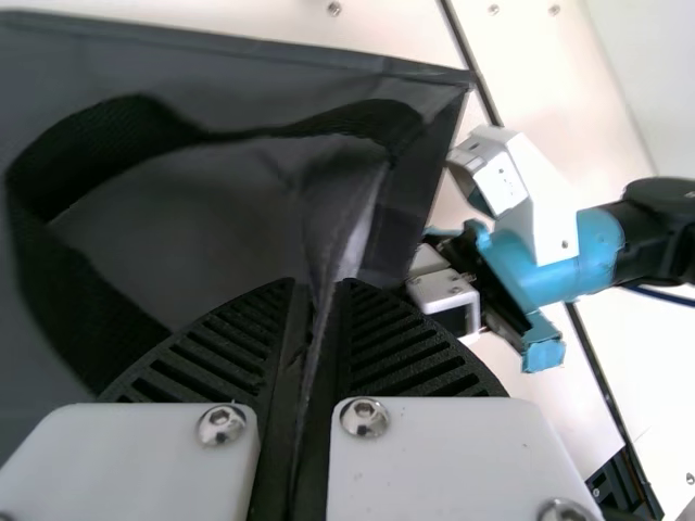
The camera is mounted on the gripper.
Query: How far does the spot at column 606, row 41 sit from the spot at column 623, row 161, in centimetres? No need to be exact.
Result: 19
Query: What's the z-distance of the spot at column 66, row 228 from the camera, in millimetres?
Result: 290
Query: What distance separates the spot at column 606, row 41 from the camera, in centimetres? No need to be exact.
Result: 64
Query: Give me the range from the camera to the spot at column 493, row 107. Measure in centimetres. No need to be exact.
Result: 52
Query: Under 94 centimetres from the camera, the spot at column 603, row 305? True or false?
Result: True
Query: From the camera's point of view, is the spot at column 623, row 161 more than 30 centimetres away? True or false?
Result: True
